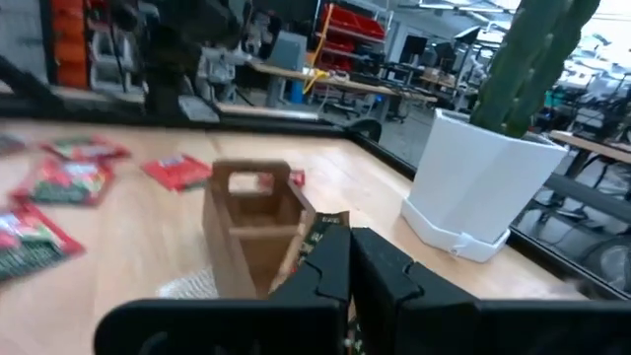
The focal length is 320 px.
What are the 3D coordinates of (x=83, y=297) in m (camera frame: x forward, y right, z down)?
(0.204, -0.152, 0.076)

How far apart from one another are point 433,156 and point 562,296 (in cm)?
19.8

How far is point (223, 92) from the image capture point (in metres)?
1.98

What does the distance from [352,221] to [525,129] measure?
211 millimetres

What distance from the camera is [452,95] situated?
4740 mm

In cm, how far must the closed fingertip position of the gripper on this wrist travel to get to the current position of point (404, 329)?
5.3

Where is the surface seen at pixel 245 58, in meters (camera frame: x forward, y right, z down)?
(1.927, -0.442, -0.731)

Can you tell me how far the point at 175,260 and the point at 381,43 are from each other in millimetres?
4284

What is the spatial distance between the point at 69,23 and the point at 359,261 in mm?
2360

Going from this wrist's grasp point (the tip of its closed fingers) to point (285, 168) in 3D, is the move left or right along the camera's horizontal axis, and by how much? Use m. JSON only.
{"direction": "left", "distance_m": 0.040}

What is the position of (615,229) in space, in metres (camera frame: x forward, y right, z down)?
(2.044, 1.918, 0.322)

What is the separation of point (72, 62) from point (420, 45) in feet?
13.01

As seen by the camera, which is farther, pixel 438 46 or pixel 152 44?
pixel 438 46

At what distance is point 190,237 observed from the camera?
0.927ft

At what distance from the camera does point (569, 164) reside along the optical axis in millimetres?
2419

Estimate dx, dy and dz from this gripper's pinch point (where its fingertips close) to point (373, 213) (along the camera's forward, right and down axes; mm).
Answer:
(298, 58, 25)

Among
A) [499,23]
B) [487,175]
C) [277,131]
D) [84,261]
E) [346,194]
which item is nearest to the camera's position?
[84,261]

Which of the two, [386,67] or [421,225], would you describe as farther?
[386,67]

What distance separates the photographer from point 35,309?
0.19 m

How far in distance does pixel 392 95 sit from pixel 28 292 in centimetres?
277.3

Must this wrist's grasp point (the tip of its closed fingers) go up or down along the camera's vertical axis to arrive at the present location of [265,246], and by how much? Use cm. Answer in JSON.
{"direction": "down", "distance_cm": 2.9}

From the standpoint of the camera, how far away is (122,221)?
27.9cm

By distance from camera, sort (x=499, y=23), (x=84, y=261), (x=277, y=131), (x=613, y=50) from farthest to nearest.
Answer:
(x=499, y=23)
(x=613, y=50)
(x=277, y=131)
(x=84, y=261)

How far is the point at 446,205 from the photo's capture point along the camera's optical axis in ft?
1.14

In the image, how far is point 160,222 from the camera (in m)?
0.29

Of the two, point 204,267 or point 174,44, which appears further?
point 174,44

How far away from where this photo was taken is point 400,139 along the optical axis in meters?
4.04
